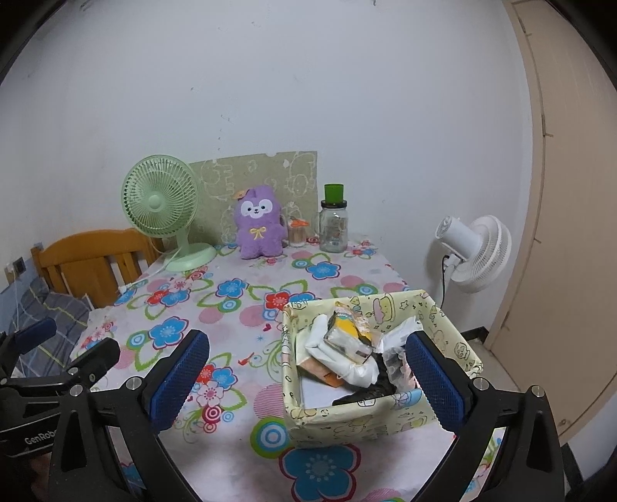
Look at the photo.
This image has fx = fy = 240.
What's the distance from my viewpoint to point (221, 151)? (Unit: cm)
64.8 centimeters
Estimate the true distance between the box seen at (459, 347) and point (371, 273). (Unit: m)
0.354 meters
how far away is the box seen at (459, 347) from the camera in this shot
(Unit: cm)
21.1 centimeters
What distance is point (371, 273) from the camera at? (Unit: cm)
55.8 centimeters
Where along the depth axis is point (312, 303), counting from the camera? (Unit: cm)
29.3 centimeters
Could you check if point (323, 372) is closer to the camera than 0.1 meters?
no
